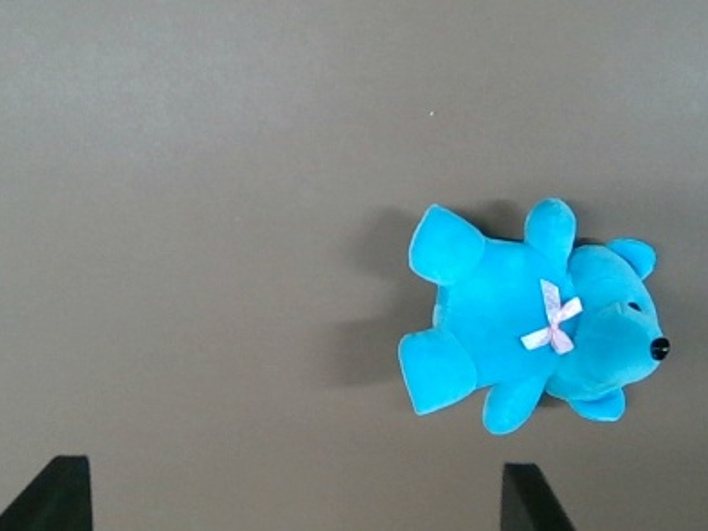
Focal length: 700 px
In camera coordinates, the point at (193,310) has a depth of 56.0 centimeters.
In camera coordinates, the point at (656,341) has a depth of 51.1 centimeters.
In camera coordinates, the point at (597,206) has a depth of 53.4 centimeters.
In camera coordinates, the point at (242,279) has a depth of 55.5 centimeters.
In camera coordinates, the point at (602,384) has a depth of 51.7 centimeters.
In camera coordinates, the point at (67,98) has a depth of 52.6 centimeters.
